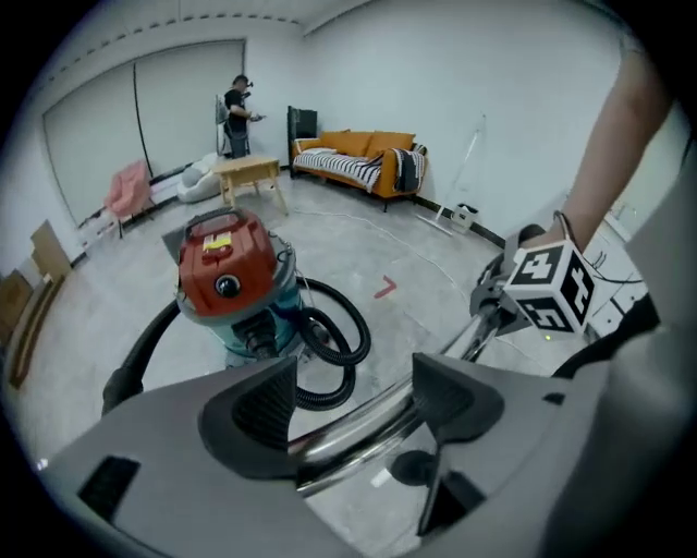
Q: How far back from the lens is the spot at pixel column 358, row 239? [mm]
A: The camera is 1108 mm from the spot at pixel column 358, row 239.
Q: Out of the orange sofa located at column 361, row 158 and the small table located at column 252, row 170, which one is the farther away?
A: The orange sofa is the farther one.
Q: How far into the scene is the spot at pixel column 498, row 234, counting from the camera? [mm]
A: Close to 1281 mm.
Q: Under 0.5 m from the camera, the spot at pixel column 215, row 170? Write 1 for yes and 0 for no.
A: 0
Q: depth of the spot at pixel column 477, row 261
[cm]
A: Approximately 108.2 cm.
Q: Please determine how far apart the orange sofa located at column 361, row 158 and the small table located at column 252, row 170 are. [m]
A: I get 1.031 m.
